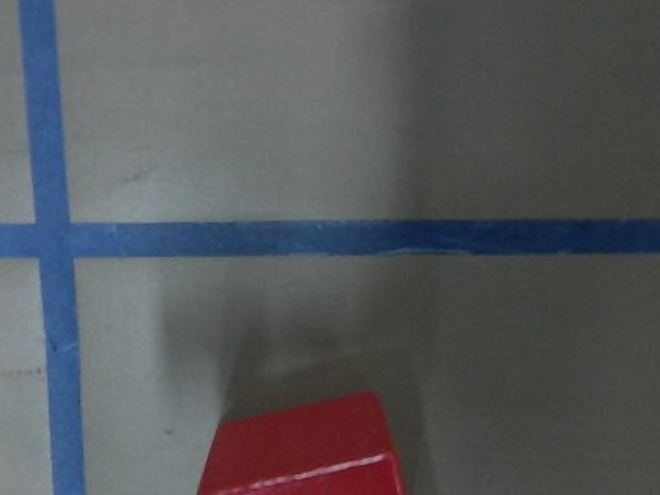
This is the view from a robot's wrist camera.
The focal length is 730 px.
Input: Estimate depth: the spot at pixel (545, 101). (in inches) A rough figure will do.
Output: 8
Input: I'd like the distance from the camera to the spot at pixel (525, 117). (in inches) A rough figure will do.
Output: 8
Input: So how far away from us is the spot at pixel (259, 180) in this picture (inches)? A rough figure will do.
Output: 8
Input: I want to know how far the spot at pixel (389, 182) is from the camera. (in inches) A rough figure will do.
Output: 8
